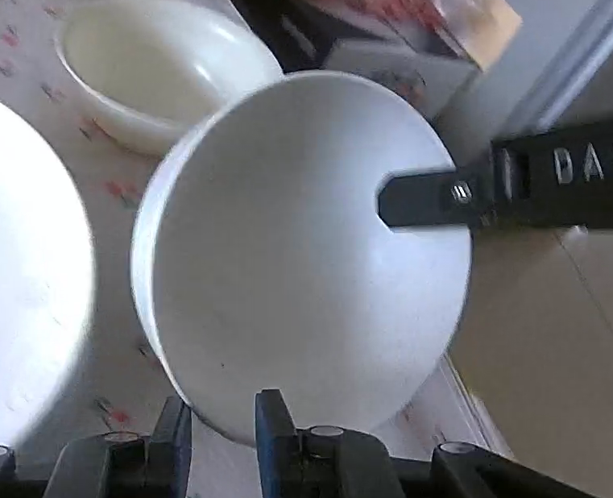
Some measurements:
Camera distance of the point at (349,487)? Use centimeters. about 8.3 centimeters
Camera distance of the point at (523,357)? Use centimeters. about 84.1 centimeters
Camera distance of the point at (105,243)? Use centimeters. about 24.2 centimeters
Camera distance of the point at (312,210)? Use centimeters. about 18.8 centimeters
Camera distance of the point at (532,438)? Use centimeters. about 75.7 centimeters
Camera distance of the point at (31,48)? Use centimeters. about 29.4 centimeters
